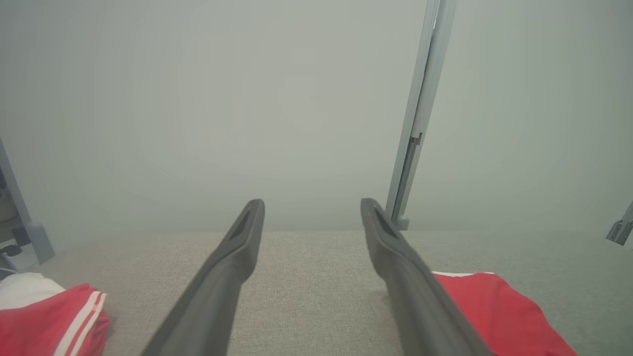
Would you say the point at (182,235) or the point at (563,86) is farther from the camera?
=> the point at (563,86)
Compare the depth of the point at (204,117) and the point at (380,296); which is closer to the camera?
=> the point at (380,296)
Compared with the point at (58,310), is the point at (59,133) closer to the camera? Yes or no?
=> no
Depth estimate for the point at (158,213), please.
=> 644 mm
